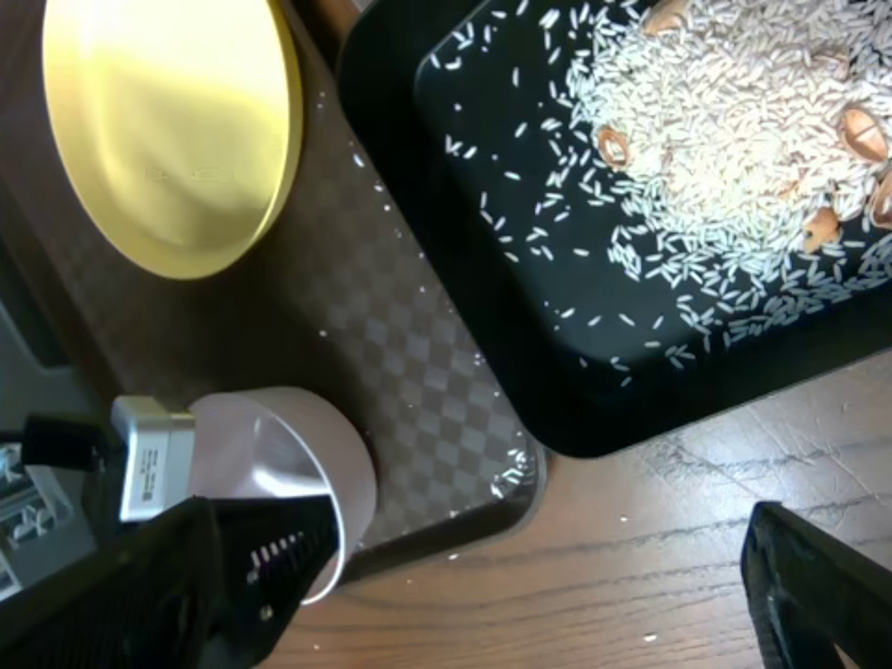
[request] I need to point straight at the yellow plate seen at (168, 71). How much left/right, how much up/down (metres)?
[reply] left by 0.164 m and up by 0.065 m
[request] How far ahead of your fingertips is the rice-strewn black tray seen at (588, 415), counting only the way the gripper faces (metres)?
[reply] ~0.143 m
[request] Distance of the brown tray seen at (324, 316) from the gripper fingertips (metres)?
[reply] ~0.239 m
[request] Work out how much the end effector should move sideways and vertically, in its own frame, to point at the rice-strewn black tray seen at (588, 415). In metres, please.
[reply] right by 0.047 m and down by 0.065 m
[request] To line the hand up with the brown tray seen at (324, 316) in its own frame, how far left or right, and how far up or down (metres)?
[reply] left by 0.080 m and down by 0.053 m
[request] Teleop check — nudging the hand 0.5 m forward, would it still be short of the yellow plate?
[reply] nope
